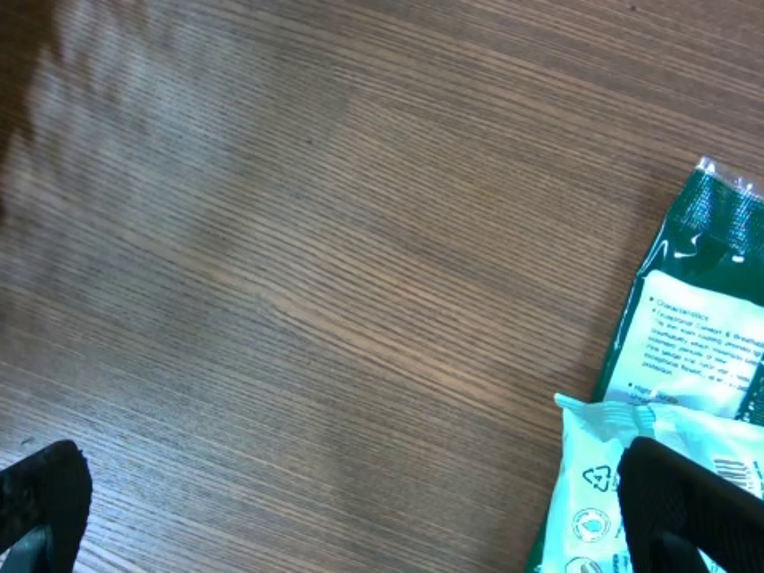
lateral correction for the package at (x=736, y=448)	right
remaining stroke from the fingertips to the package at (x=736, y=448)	7 centimetres
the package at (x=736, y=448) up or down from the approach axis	down
